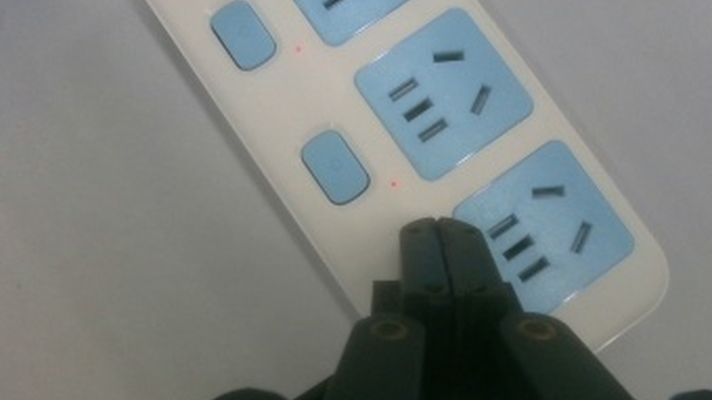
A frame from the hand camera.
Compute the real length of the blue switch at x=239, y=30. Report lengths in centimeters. 1.9 cm
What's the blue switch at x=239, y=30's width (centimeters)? 1.1 cm
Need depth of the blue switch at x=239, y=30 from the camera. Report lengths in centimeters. 11.7 cm
